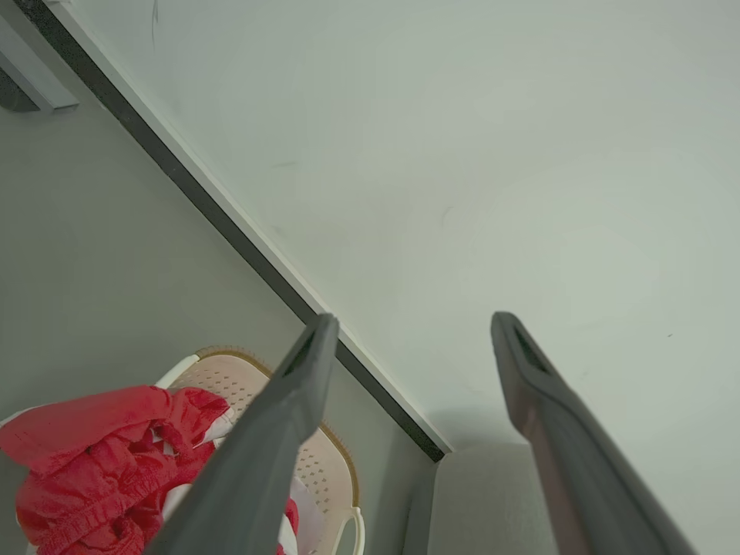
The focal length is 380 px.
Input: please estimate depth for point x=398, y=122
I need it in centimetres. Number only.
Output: 55.9
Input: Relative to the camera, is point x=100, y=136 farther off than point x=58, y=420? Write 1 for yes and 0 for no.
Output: 1
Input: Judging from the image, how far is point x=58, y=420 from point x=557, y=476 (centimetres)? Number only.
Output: 39.5
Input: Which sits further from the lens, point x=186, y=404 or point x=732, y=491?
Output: point x=732, y=491
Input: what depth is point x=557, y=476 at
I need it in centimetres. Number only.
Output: 6.0
